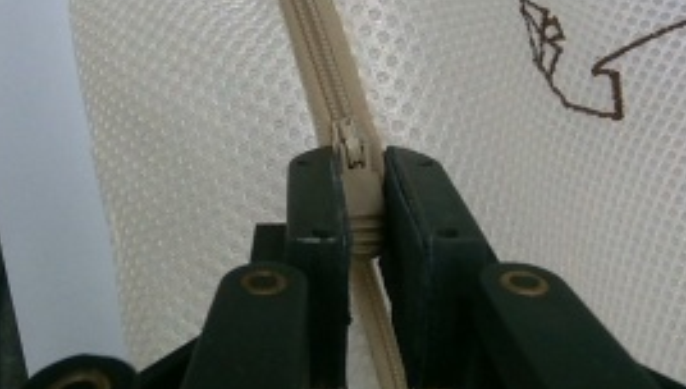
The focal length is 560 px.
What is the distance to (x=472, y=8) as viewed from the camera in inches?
6.08

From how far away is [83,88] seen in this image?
150 mm

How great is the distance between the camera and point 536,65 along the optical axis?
0.16 m

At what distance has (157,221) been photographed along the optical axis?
0.459ft

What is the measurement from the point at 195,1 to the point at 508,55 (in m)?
0.09

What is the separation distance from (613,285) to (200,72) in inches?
4.99

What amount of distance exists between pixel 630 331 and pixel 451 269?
0.357ft

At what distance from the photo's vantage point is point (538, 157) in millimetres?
161

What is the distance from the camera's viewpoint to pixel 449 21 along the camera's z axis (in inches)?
5.83

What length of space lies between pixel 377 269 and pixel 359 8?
0.06m

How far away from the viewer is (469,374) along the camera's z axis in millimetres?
77

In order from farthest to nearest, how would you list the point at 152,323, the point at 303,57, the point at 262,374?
the point at 152,323 > the point at 303,57 > the point at 262,374

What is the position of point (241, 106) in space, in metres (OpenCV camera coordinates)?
(-0.024, -0.021, 0.128)

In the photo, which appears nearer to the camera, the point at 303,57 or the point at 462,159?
the point at 303,57

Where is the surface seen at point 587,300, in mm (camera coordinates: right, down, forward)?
(67, 29, 158)

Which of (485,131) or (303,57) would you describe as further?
(485,131)

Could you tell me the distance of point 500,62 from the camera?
158 millimetres

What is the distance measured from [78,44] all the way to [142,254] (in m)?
0.06

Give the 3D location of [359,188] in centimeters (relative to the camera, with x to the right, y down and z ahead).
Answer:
(0.3, -0.1, 9.7)

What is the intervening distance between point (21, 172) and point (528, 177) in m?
0.14

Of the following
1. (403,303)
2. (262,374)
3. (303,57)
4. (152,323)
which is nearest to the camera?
(262,374)

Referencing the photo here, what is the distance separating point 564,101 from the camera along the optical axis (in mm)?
164
